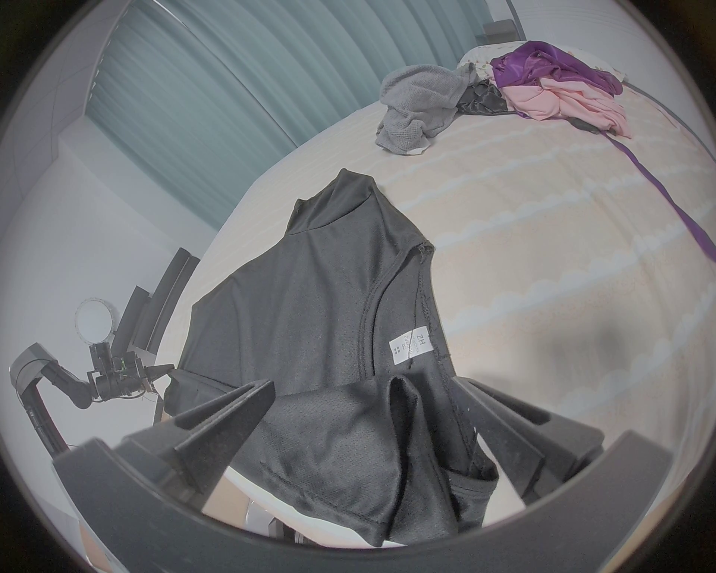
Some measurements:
> What's the camera depth reading for point (316,348), in meters?
roughly 0.177m
> How far away from the viewer does point (381,274) sit, in meters?
roughly 0.181m
> Which has more distance from the camera: point (377,243) or point (336,379)?
point (377,243)
